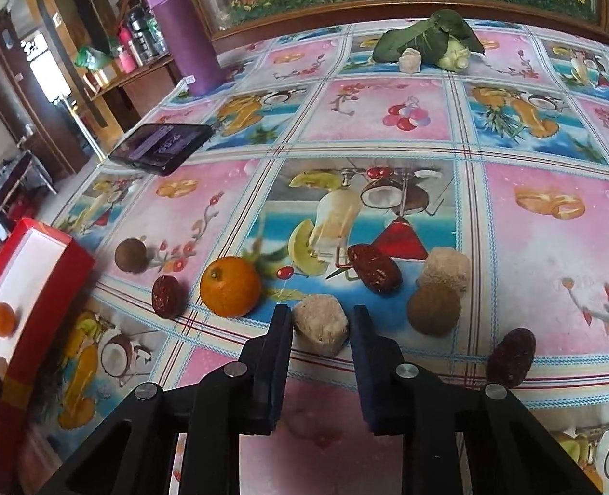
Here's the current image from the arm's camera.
Query: Depth reading at the pale beige chunk at [322, 325], in mm? Digits only.
Result: 119
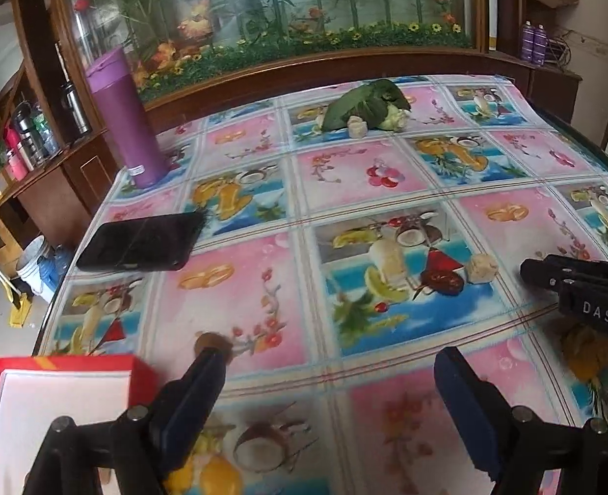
Query: Depth reading at the leafy cauliflower at [373, 106], in mm? Digits only.
Result: 379
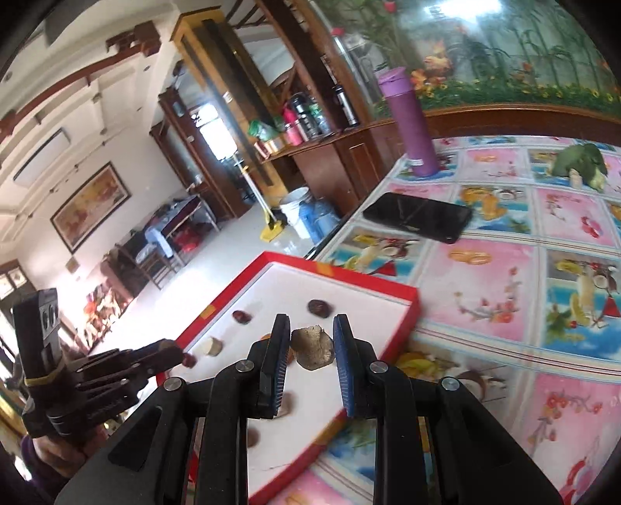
Query: Depth reading at the pale chunk at [313, 347], in mm? Digits only.
Result: 117
